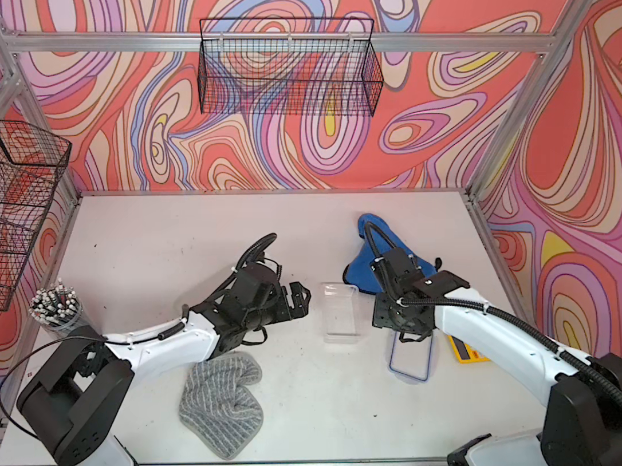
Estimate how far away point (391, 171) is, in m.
1.212
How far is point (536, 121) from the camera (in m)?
1.002
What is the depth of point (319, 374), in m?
0.887
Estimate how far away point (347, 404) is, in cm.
84.7
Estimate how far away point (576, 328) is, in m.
0.874
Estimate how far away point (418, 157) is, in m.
1.175
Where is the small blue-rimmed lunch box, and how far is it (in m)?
(408, 375), 0.882 m
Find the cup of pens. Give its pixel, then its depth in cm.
(62, 308), 78.1 cm
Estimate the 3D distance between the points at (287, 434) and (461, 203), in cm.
81.6
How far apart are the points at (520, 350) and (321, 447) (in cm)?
45.6
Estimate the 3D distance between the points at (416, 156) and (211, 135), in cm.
56.8
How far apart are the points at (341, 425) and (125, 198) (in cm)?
84.8
